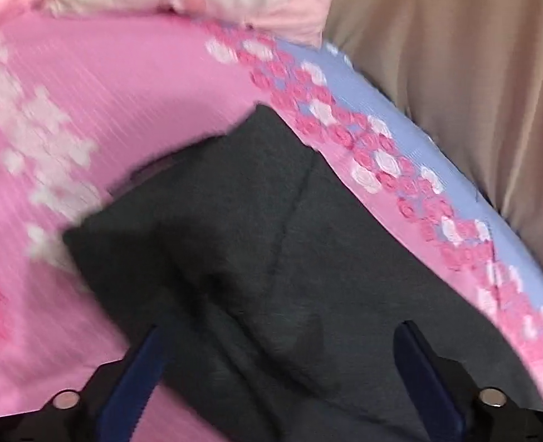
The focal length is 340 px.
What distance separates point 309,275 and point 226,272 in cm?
5.3

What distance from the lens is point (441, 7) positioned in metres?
0.33

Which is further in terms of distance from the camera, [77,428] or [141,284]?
[141,284]

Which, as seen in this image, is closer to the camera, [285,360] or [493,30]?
[285,360]

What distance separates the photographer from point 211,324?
17.1 cm

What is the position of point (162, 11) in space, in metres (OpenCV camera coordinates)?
(-0.122, -0.235, 0.319)

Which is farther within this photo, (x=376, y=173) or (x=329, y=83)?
(x=329, y=83)

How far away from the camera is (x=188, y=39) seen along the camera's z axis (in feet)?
1.04

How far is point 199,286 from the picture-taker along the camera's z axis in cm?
17.6

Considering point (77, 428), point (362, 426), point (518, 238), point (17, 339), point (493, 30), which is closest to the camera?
point (77, 428)

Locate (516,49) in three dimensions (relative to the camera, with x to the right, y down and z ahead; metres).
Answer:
(0.283, -0.207, 0.290)

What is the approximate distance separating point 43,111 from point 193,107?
120 mm

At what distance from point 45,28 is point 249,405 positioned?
358 millimetres

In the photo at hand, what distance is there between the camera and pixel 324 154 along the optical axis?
1.022ft

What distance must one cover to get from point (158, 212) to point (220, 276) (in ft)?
0.16

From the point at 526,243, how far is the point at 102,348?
1.886 ft

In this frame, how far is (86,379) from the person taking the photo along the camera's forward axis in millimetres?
133

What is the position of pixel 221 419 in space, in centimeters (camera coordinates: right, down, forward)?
(-2.6, 9.9, 15.2)

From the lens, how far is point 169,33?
309mm

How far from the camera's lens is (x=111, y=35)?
0.27 meters

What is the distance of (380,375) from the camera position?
18.5 cm

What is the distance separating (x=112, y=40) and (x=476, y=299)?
45.1 cm

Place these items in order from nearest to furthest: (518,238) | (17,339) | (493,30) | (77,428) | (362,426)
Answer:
(77,428) < (17,339) < (362,426) < (493,30) < (518,238)
